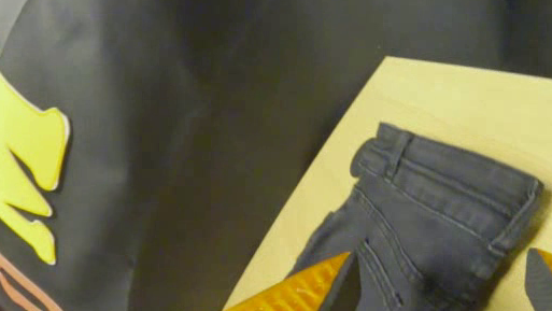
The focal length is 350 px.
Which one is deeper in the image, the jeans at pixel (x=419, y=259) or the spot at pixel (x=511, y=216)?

The jeans at pixel (x=419, y=259).

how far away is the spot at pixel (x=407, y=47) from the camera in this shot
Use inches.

19.5 inches.

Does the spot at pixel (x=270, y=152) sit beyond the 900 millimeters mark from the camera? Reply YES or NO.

NO.

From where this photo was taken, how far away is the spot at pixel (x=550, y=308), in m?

0.081 meters.

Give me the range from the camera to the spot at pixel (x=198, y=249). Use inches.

23.2 inches.

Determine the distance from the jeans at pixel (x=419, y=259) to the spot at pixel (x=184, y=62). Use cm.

40.6 centimeters.

